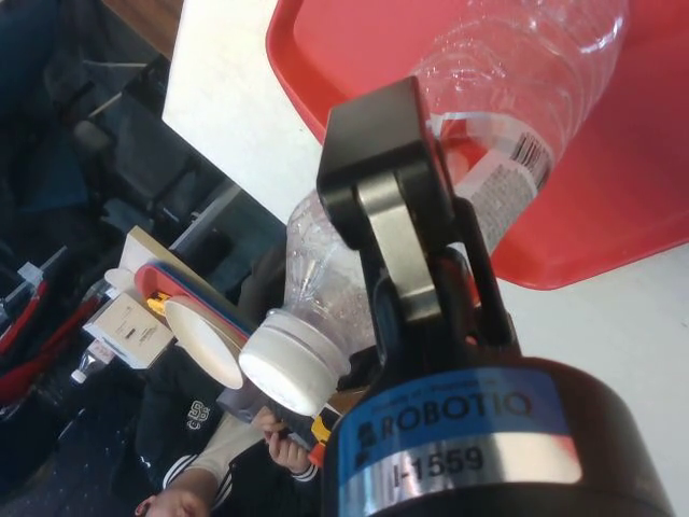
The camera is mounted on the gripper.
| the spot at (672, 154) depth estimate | 32.9 centimetres |
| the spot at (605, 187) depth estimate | 37.1 centimetres |
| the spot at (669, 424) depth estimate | 52.6 centimetres |
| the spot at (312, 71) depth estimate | 43.7 centimetres |
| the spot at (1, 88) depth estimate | 167.8 centimetres |
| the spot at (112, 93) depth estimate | 244.5 centimetres |
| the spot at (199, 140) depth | 62.2 centimetres |
